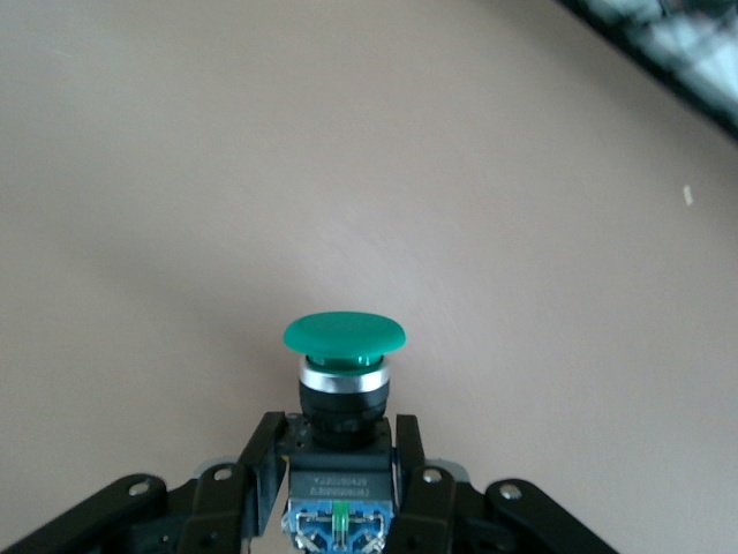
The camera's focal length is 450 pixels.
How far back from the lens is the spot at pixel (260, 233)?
about 32.9 centimetres

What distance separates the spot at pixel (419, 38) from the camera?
about 34.2 centimetres

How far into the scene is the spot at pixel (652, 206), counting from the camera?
about 34.3 centimetres

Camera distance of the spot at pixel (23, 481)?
about 31.2 centimetres

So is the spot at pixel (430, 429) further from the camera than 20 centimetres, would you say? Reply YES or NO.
YES

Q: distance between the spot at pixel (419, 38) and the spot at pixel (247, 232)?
about 19.9 centimetres

